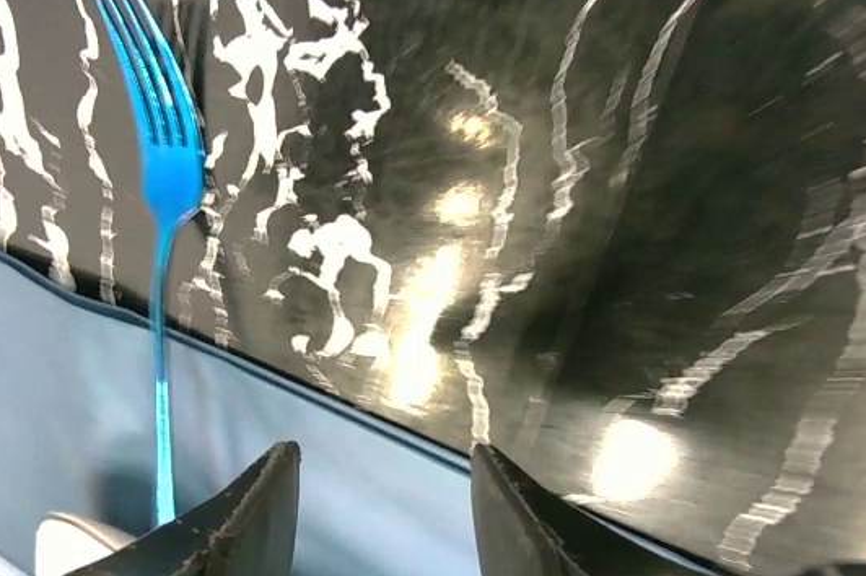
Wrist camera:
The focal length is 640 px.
What lateral correction lines the TCP up with the blue fork located at [161, 100]?

Left 0.062 meters.

Along the direction of approach, how far does the blue fork located at [161, 100] lie ahead of the tips?

0.091 meters.

